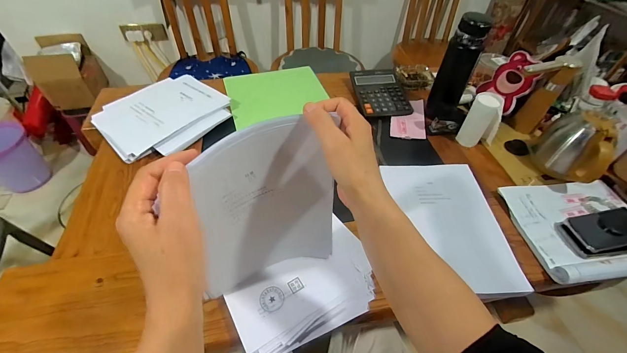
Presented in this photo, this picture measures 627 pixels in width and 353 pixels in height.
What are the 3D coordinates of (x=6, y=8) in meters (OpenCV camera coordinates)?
(-1.436, -0.787, 1.342)

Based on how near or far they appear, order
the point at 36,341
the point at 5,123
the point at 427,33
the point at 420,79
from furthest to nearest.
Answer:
the point at 427,33 → the point at 5,123 → the point at 420,79 → the point at 36,341

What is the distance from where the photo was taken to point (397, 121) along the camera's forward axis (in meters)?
0.846

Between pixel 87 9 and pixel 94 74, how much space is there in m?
0.339

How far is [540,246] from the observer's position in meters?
0.573

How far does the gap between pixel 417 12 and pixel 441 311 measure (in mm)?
1966

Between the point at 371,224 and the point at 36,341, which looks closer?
the point at 371,224

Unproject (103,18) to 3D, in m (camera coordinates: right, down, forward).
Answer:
(-1.101, -0.826, 1.507)

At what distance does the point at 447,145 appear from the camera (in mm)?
789

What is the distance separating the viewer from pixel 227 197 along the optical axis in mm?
332

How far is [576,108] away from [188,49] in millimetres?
1698

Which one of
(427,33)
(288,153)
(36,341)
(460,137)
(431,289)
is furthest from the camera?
(427,33)

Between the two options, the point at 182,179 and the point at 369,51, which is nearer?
the point at 182,179

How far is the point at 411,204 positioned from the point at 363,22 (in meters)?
1.565

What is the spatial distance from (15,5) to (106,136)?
1.280 metres

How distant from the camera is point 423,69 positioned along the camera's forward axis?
1018mm

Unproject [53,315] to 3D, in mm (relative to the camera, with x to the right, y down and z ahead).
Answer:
(-444, 237, 490)

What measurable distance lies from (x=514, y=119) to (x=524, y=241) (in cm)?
44.8

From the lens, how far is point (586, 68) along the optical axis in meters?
0.756

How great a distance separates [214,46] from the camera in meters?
1.502

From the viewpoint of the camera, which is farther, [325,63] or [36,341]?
[325,63]

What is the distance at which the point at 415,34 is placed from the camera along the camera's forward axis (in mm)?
1869

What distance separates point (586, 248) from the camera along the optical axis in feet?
1.820
